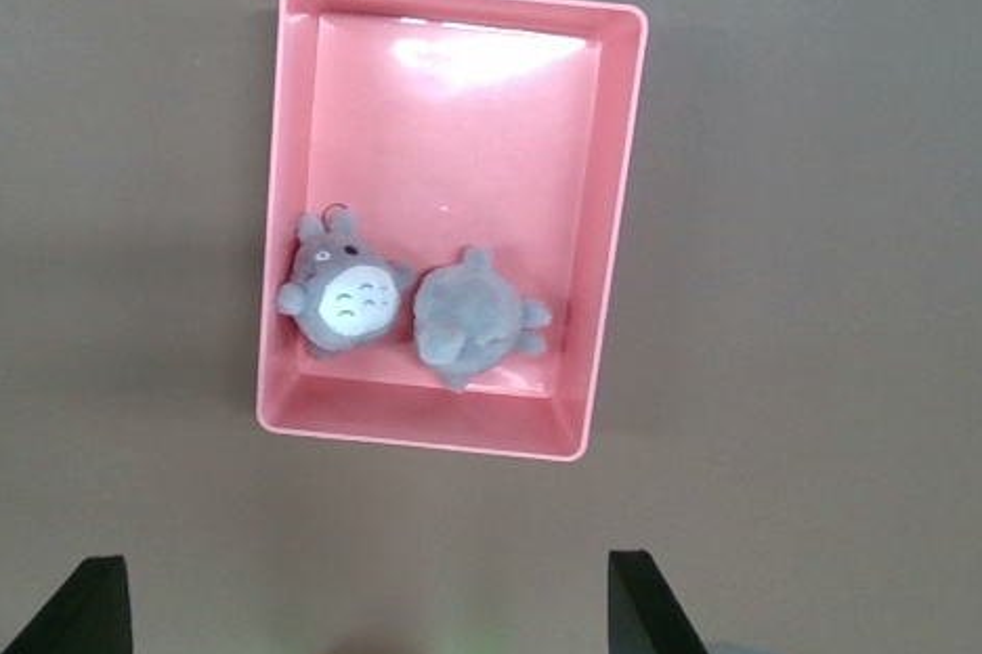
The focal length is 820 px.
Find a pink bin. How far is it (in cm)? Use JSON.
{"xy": [462, 116], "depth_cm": 64.1}
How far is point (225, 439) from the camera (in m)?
0.709
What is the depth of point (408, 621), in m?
0.742
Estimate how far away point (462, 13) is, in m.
0.587
